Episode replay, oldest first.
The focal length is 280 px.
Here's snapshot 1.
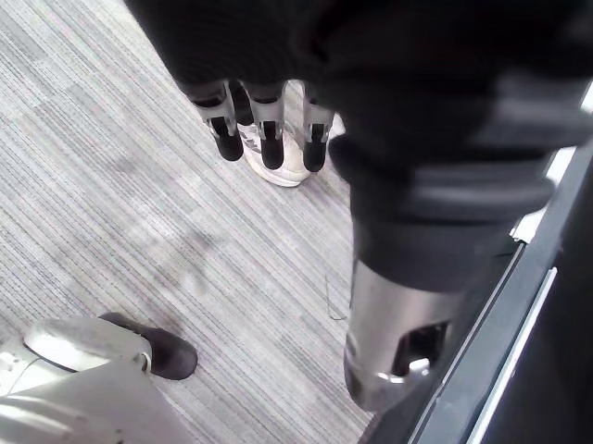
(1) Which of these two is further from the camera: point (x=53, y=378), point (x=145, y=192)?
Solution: point (x=145, y=192)
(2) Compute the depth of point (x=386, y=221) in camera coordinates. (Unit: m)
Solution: 0.072 meters
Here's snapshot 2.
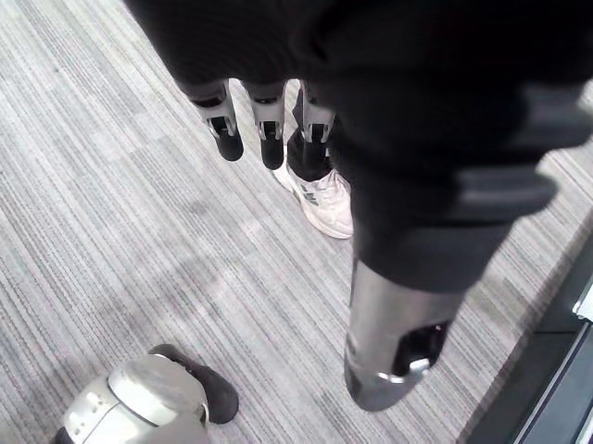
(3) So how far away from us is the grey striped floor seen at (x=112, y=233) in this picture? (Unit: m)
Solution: 0.573 meters
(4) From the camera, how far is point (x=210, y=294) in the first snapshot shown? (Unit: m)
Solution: 0.556 meters
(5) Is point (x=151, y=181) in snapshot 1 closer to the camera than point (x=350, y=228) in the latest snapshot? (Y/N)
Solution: Y
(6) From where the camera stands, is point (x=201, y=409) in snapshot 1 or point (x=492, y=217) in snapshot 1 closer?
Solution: point (x=492, y=217) in snapshot 1
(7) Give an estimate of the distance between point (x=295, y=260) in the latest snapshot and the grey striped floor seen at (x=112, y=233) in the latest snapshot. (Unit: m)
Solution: 0.377 meters
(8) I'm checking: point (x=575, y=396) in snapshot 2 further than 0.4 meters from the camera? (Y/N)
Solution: Y
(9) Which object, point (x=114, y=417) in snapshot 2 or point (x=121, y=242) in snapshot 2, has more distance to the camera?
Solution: point (x=121, y=242) in snapshot 2
